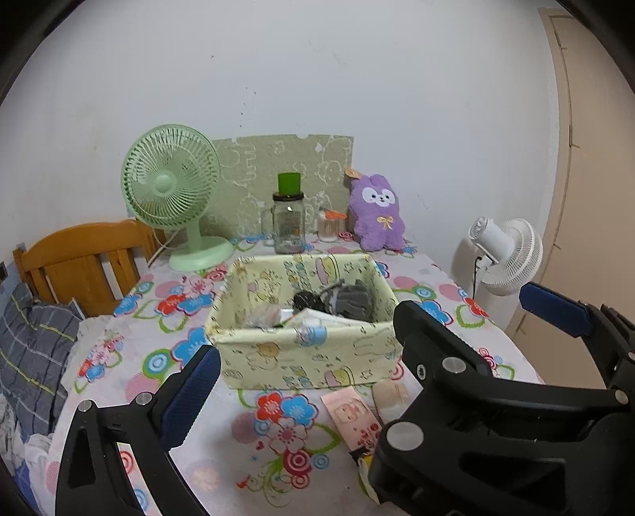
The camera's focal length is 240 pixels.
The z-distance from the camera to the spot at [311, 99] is 20.5 in.
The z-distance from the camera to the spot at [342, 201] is 26.9 in.
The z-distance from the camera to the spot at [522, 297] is 4.7 in.
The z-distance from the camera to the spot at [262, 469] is 6.9 in.
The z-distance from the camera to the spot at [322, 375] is 9.7 in.
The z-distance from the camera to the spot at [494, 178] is 28.0 in.
